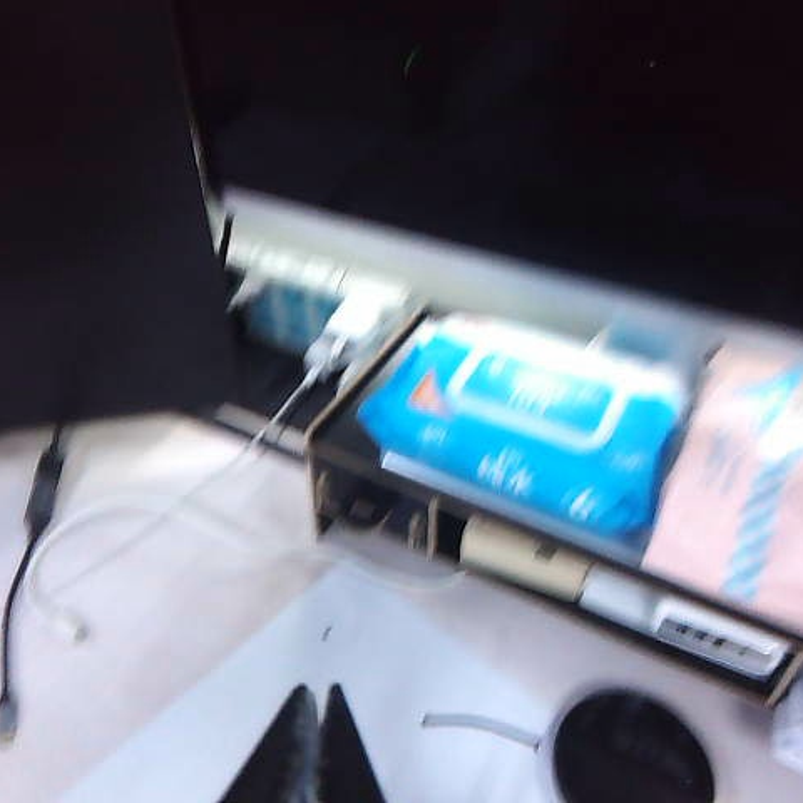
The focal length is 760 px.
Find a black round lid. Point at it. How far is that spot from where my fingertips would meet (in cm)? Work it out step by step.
Where the fingertips would meet: pixel (323, 695), depth ≈ 9.6 cm
Black round lid: pixel (621, 748), depth ≈ 50.2 cm
Ahead = object depth − fingertip depth = 50.2 − 9.6 = 40.6 cm
Right of the fingertips ≈ 15.8 cm
Down from the fingertips ≈ 19.2 cm
Distance = √(ahead² + right² + down²) = √(40.6² + 15.8² + 19.2²) = 47.6 cm
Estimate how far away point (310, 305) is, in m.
0.773
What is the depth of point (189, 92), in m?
0.495
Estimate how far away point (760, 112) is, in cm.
34.2
